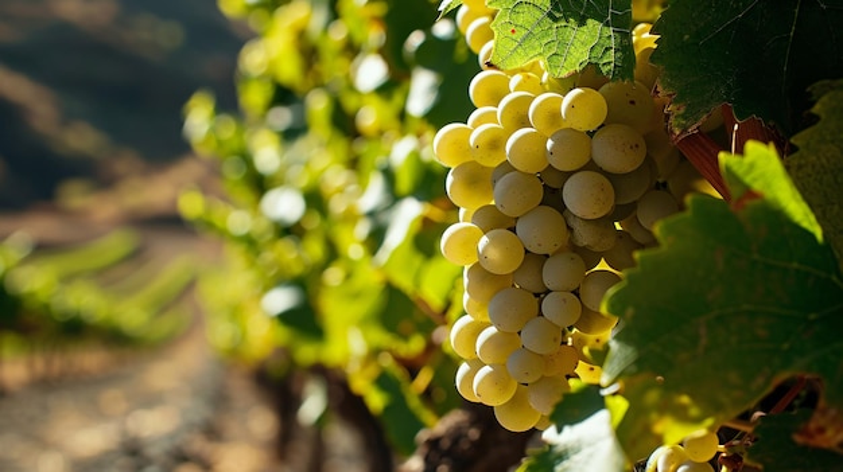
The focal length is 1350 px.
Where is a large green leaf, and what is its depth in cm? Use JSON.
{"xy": [722, 316], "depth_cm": 34.0}
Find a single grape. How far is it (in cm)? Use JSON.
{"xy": [542, 230], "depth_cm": 40.9}
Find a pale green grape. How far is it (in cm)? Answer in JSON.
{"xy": [618, 148], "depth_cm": 40.2}
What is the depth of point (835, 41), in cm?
40.1
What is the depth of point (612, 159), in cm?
40.2
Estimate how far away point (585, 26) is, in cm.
41.6
